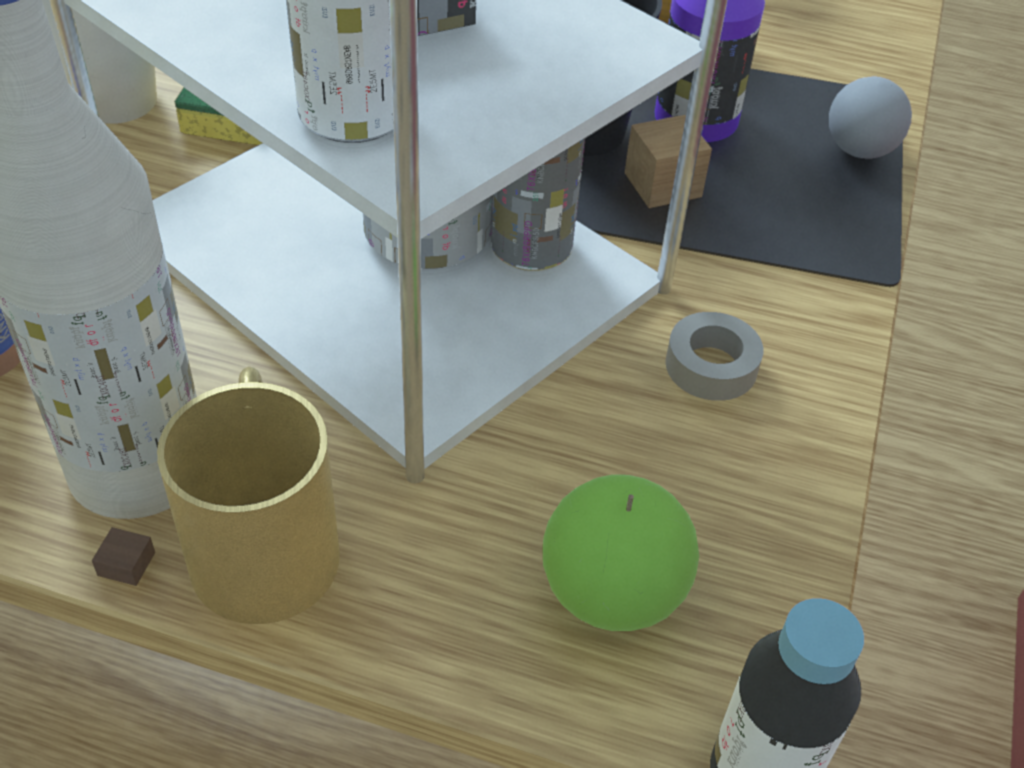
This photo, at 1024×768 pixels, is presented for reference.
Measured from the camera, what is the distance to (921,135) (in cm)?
89.4

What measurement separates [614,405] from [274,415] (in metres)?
0.209

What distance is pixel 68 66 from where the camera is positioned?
686mm

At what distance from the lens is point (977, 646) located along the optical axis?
156.7cm

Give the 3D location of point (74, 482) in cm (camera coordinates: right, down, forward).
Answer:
(-22.6, 5.1, 61.9)

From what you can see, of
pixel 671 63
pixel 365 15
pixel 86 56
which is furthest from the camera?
pixel 86 56

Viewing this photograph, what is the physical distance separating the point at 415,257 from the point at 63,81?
0.526 ft

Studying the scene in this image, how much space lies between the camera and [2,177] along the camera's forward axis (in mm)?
481

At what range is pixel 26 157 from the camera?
47.6 centimetres

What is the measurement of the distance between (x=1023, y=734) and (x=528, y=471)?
3.456 ft

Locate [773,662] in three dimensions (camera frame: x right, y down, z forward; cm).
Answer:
(10.3, 11.0, 47.3)

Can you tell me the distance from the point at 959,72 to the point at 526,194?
2075mm

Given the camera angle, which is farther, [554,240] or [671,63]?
[554,240]

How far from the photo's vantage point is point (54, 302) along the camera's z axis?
0.513 metres

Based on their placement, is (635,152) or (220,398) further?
(635,152)

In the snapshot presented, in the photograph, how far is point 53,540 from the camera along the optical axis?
24.35 inches

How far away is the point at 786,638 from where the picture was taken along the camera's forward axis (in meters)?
0.459
